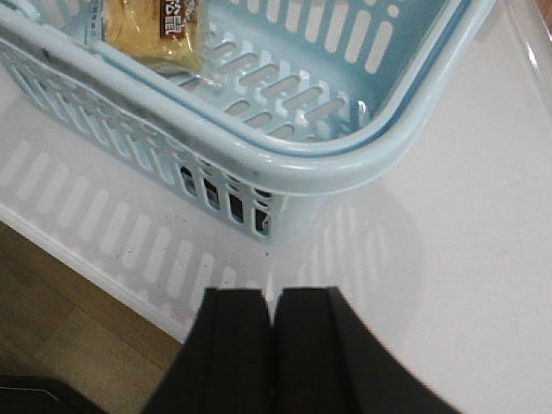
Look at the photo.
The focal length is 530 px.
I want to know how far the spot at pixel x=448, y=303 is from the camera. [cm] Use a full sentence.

Measured from the camera, the spot at pixel x=448, y=303 is 39.1 cm away.

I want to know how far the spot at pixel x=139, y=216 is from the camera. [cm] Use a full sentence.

Measured from the camera, the spot at pixel x=139, y=216 is 39.9 cm away.

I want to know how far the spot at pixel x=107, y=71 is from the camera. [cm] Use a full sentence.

Measured from the camera, the spot at pixel x=107, y=71 is 22.6 cm away.

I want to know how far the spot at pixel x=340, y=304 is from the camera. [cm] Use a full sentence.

Measured from the camera, the spot at pixel x=340, y=304 is 10.5 cm away.

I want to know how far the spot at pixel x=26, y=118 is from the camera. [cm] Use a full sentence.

Measured from the camera, the spot at pixel x=26, y=118 is 42.5 cm away.

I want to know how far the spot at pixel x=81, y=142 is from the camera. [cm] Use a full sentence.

Measured from the camera, the spot at pixel x=81, y=142 is 42.1 cm away.

